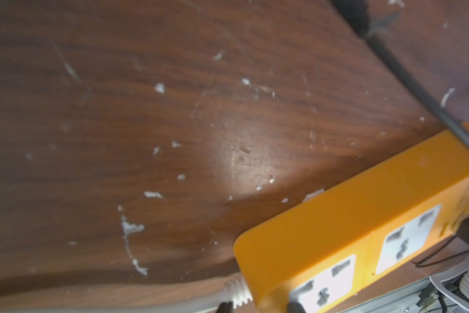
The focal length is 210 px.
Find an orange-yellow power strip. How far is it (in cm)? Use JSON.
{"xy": [332, 244], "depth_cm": 8.7}
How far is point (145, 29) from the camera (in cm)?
5.3
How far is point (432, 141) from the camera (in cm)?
11.6
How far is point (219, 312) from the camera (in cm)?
8.2
